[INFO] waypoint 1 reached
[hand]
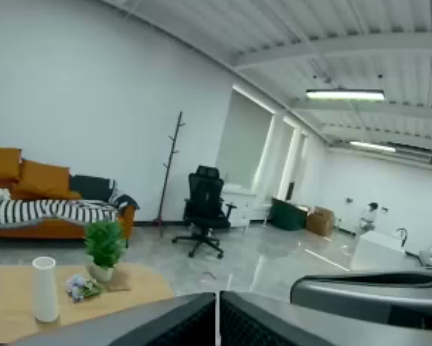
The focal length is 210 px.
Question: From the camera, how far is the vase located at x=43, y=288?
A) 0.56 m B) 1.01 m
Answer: A)

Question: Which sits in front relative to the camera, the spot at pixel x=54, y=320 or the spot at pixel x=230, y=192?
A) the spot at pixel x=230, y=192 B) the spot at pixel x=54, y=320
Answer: B)

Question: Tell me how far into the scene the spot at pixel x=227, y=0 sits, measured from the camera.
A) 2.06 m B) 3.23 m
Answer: A)

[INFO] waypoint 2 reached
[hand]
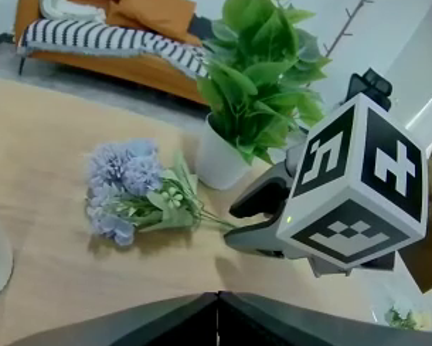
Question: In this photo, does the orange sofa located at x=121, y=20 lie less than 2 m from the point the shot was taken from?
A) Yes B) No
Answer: A)

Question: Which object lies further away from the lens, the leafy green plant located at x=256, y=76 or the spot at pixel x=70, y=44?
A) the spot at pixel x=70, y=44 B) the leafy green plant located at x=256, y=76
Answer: A)

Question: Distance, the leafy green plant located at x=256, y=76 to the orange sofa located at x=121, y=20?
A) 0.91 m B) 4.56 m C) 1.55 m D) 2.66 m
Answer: C)

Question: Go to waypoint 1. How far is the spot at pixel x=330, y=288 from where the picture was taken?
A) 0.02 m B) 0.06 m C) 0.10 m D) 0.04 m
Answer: C)

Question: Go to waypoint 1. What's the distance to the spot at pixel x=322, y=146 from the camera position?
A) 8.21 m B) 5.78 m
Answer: B)

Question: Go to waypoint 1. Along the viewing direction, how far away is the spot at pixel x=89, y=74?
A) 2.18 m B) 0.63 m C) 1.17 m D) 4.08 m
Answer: A)

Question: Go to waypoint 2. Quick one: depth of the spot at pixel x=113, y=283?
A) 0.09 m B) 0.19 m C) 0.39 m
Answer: B)

